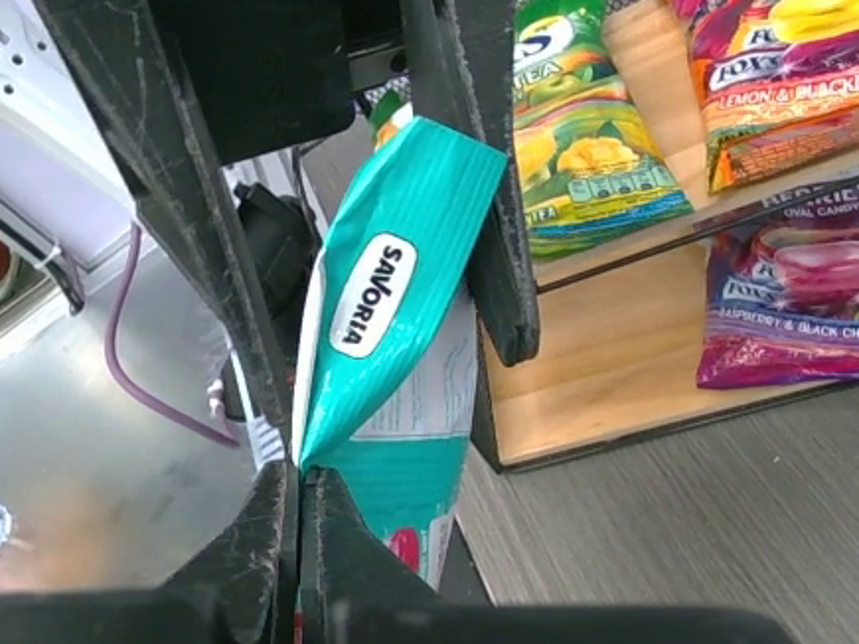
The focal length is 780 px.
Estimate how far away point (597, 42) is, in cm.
35.7
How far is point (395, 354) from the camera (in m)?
0.138
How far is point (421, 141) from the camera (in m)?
0.134
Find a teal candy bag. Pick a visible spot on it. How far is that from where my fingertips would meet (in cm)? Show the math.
Where the fingertips would meet: at (306, 476), depth ≈ 14.9 cm
Teal candy bag: at (403, 234), depth ≈ 13.6 cm
Ahead = object depth - fingertip depth = 13.6 - 14.9 = -1.3 cm
Right of the fingertips ≈ 1.7 cm
Down from the fingertips ≈ -4.4 cm
Total distance = sqrt(ahead^2 + right^2 + down^2) = sqrt((-1.3)^2 + 1.7^2 + (-4.4)^2) = 4.9 cm
